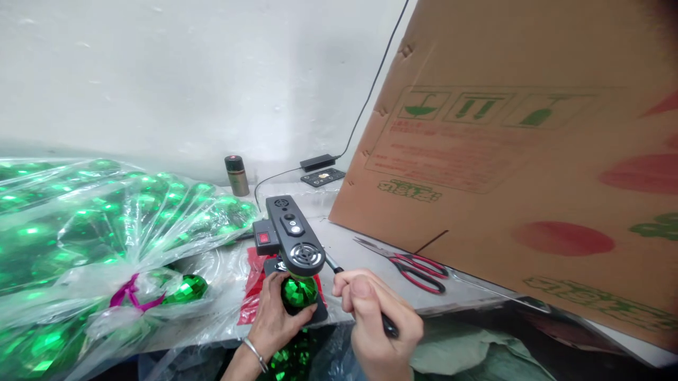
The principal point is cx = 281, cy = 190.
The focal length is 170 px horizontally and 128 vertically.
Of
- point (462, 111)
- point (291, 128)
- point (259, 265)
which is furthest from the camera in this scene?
point (291, 128)

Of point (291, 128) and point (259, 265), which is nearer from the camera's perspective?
point (259, 265)

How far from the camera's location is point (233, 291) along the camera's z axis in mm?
341

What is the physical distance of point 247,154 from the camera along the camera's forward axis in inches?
26.61

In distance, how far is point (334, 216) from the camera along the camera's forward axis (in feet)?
1.63

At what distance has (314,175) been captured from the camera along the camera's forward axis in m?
0.54

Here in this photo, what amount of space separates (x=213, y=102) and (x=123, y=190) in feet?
1.44

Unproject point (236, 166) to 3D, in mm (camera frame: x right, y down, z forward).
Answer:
(-158, -112, 575)

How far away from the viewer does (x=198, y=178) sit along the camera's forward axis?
2.374 feet

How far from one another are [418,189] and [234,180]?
1.739 ft

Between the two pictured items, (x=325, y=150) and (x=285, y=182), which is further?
(x=325, y=150)

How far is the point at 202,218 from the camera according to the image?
0.36 meters

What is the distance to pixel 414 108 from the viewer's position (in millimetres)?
260

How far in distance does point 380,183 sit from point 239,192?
1.560 feet

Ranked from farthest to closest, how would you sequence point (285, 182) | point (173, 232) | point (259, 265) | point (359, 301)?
point (285, 182) → point (259, 265) → point (173, 232) → point (359, 301)

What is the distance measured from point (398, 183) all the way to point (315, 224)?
0.925 ft

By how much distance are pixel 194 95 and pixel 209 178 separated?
1.275 feet

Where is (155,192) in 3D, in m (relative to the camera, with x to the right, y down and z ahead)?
(-0.322, 0.007, 0.420)

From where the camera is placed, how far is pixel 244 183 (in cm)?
64.4

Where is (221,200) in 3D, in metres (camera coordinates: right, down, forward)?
(-0.158, 0.036, 0.431)

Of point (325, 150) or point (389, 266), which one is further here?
point (325, 150)

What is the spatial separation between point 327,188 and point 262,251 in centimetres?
35.3

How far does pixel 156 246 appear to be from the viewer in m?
0.32
